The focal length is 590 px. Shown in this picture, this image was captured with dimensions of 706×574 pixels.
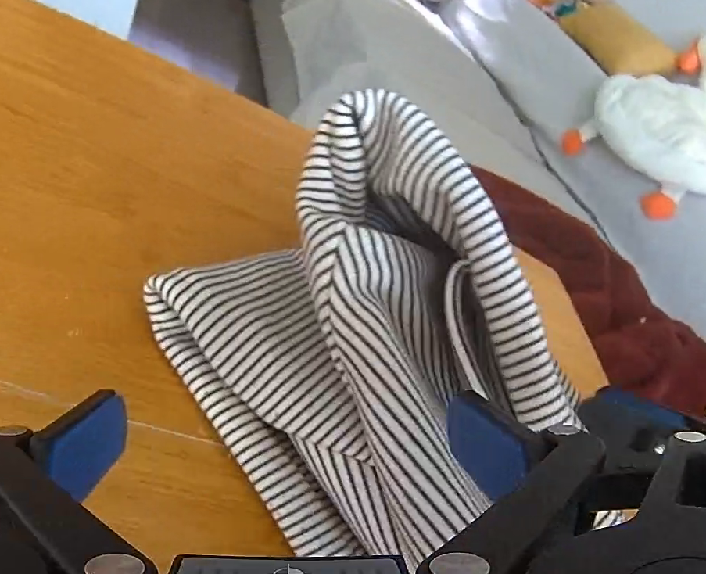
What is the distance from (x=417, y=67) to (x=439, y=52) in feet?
0.81

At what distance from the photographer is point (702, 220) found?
1.07 meters

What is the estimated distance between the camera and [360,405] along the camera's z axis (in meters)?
0.18

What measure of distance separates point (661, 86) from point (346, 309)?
1434mm

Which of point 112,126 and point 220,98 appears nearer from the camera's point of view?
point 112,126

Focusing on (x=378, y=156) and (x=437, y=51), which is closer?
(x=378, y=156)

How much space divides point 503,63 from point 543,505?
69.75 inches

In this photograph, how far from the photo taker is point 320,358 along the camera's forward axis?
7.62 inches

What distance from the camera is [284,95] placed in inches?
54.60

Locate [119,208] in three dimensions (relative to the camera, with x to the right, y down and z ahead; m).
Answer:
(-0.102, -0.034, 0.241)

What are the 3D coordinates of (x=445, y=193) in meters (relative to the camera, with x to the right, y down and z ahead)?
(0.029, -0.029, 0.183)

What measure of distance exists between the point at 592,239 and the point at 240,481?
0.64m

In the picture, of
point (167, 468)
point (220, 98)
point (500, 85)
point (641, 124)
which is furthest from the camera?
point (500, 85)

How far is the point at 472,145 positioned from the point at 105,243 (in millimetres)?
861

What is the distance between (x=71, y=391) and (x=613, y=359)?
50.4 centimetres

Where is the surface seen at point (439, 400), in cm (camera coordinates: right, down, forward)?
(2.8, 3.6, 18.5)

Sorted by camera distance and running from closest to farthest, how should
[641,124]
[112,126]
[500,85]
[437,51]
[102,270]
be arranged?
[102,270] < [112,126] < [641,124] < [437,51] < [500,85]

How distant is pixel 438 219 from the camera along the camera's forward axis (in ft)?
0.62

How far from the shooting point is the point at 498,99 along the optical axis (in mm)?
1444

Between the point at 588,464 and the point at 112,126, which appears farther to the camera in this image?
the point at 112,126

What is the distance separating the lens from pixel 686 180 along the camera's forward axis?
3.552 ft

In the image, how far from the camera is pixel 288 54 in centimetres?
143.6

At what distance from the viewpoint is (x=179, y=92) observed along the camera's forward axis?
1.098 feet
